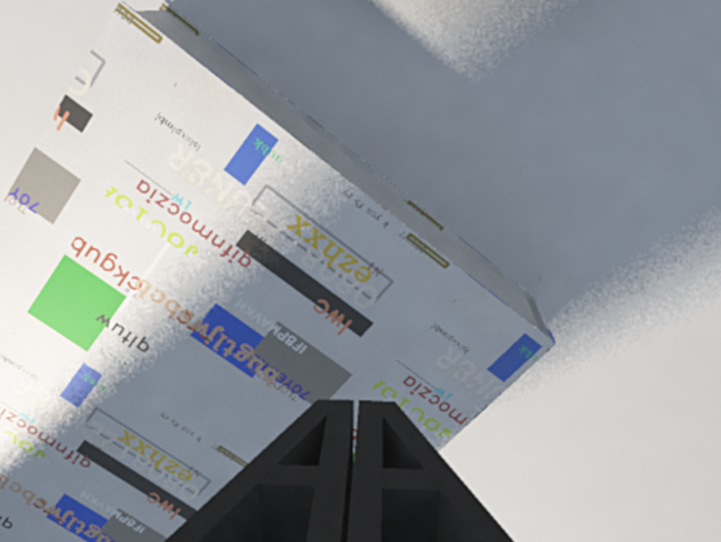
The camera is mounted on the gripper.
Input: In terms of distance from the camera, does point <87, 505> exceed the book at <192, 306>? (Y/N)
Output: Y.
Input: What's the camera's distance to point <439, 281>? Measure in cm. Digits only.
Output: 17.8
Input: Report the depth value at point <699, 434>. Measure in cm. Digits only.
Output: 22.9
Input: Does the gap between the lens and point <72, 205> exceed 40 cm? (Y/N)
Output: N.
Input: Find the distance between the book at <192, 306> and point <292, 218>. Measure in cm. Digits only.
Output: 4.1
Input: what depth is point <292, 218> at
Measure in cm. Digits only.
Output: 17.3
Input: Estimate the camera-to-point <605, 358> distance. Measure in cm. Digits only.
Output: 22.0
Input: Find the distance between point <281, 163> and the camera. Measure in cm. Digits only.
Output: 16.8
